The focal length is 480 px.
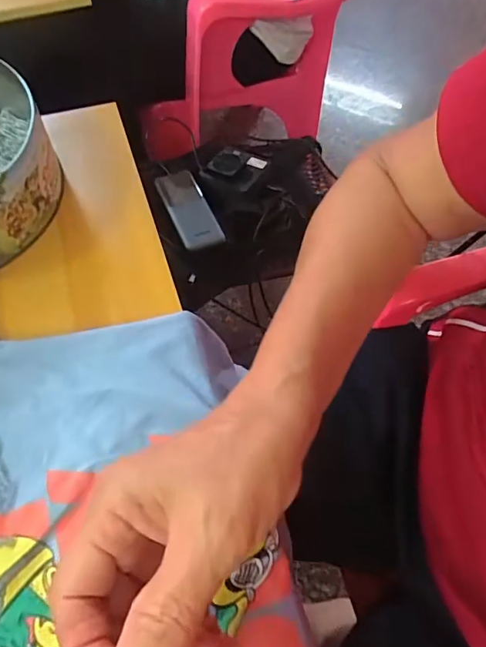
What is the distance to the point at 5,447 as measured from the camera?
28.6 centimetres

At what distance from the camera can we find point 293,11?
663 mm

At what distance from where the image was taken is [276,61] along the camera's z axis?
30.39 inches

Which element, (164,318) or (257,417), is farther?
(164,318)

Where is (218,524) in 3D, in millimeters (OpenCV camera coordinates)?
(-10, 74, 183)

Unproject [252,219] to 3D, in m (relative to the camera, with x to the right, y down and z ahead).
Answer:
(0.011, -0.137, 0.611)

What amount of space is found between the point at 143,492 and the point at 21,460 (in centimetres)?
13.1

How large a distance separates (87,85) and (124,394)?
0.703 meters

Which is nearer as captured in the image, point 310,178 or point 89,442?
point 89,442

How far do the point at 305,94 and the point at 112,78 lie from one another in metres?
0.374

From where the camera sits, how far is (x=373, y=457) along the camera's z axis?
1.336ft

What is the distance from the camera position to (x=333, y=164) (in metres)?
1.130

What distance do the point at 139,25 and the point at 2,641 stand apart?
0.742 metres

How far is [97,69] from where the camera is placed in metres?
0.759

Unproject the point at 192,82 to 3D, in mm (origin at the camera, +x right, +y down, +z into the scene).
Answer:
(-85, -402, 759)

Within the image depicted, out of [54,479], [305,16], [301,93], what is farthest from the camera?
[301,93]

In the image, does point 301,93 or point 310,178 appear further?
point 301,93

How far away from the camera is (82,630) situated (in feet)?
0.590

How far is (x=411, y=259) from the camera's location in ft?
1.112

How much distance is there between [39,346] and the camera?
31.1 cm

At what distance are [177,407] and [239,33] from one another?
0.609m

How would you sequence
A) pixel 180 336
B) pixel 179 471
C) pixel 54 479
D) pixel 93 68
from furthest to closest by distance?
1. pixel 93 68
2. pixel 180 336
3. pixel 54 479
4. pixel 179 471
